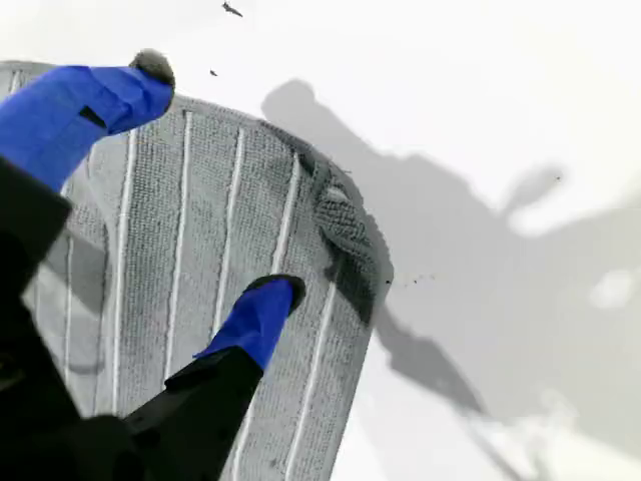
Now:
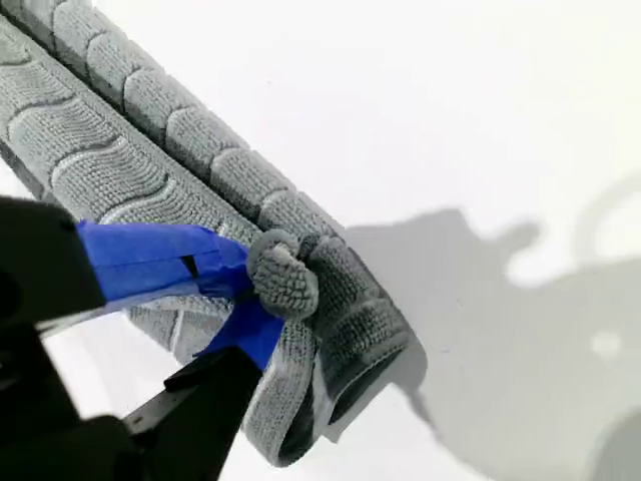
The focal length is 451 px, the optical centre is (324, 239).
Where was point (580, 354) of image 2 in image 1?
out of view
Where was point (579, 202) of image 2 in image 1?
out of view
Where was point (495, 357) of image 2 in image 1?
out of view
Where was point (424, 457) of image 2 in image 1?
out of view
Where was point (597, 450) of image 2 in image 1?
out of view
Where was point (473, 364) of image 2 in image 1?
out of view
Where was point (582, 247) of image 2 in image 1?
out of view
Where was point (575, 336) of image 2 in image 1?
out of view
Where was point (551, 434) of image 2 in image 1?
out of view
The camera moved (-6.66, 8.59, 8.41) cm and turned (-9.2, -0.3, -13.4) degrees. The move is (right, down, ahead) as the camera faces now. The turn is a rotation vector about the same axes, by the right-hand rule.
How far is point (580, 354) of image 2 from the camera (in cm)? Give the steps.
In image 1: out of view, so can't triangulate
Estimated depth ≈ 13.4 cm
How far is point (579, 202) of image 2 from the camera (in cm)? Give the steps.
In image 1: out of view, so can't triangulate
Estimated depth ≈ 12.4 cm
